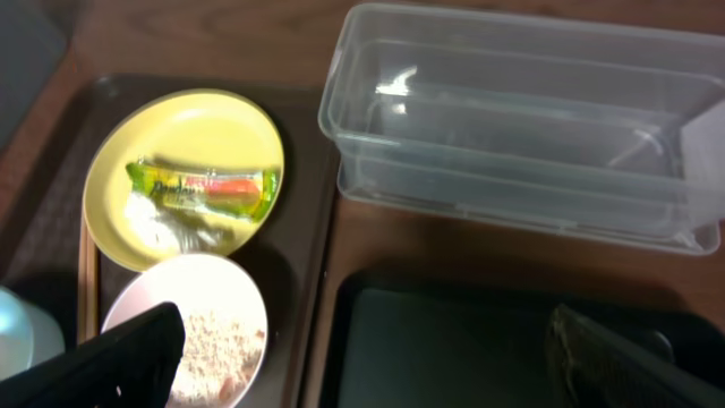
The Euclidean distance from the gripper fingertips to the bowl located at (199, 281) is 23.4 cm.
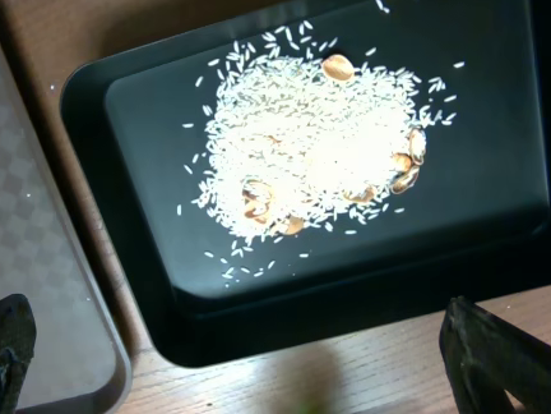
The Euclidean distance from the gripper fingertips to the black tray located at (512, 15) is 24.0 cm.
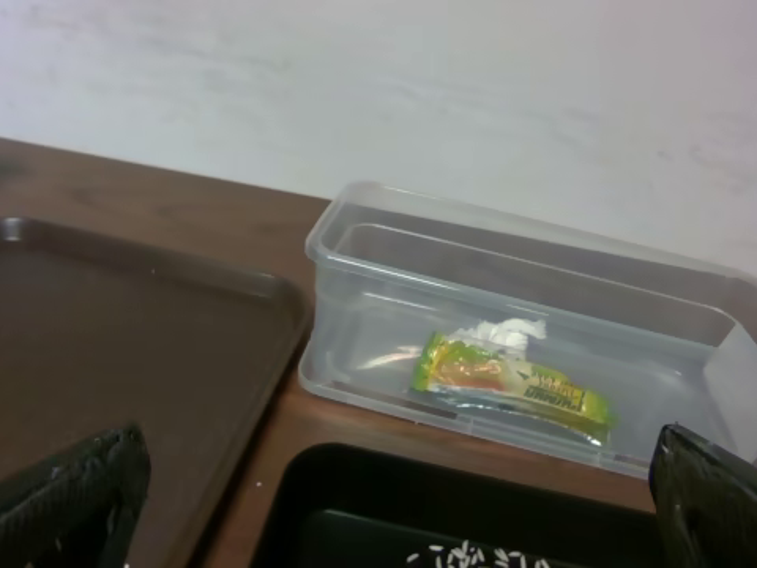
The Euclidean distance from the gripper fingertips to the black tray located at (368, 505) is 18.8 cm.
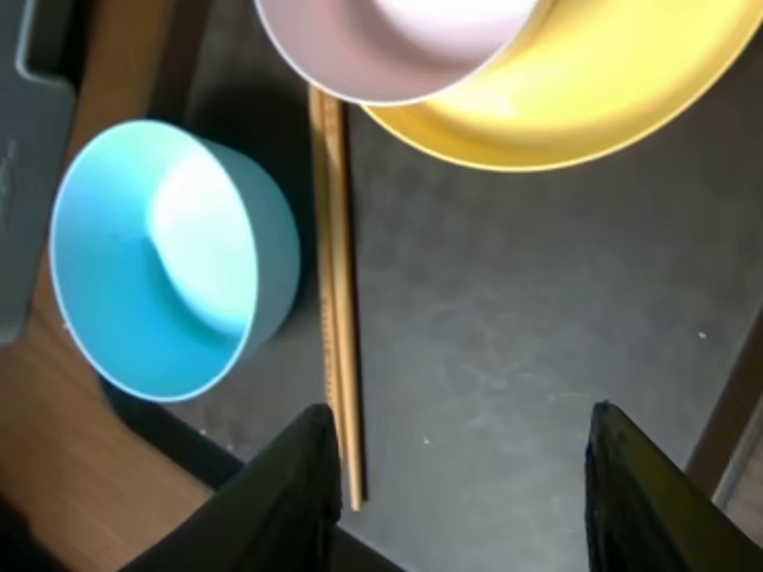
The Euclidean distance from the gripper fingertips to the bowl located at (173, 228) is 28.4 cm.
